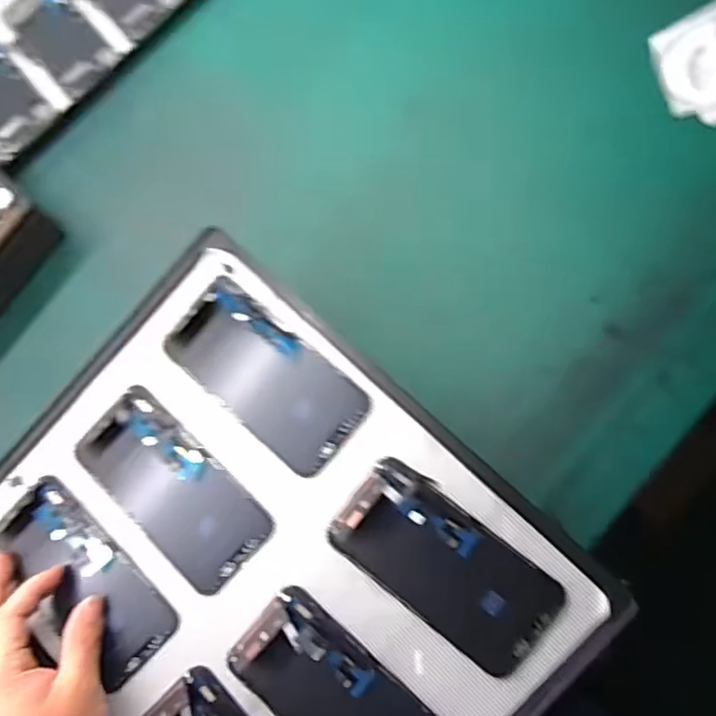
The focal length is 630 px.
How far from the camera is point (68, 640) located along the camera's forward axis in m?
0.394

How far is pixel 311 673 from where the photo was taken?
382mm

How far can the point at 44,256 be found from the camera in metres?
0.670

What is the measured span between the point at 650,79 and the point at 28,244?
0.611m

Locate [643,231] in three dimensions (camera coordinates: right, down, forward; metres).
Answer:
(0.263, -0.109, 0.593)

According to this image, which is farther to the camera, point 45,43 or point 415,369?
point 45,43

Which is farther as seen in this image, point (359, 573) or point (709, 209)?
point (709, 209)

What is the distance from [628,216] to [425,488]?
0.361 m

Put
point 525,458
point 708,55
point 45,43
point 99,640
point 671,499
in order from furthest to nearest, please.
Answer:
point 671,499 → point 45,43 → point 708,55 → point 525,458 → point 99,640

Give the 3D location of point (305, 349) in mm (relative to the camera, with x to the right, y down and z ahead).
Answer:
(-34, -1, 436)

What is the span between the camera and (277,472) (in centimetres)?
42.4

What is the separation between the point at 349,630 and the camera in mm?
388

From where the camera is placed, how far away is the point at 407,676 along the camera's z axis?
375 millimetres

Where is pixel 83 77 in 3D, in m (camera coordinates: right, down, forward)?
(-0.280, -0.277, 0.713)

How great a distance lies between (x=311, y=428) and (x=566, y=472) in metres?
0.241

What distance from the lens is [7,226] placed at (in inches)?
25.19

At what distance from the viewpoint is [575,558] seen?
0.371 meters

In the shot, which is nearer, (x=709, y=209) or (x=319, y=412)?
(x=319, y=412)

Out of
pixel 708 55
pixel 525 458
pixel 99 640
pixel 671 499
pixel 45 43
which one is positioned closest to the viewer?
pixel 99 640

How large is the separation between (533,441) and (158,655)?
348 millimetres

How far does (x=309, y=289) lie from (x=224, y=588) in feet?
1.055

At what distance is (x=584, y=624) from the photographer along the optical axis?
1.177ft

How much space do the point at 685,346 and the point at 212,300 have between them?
1.292 ft
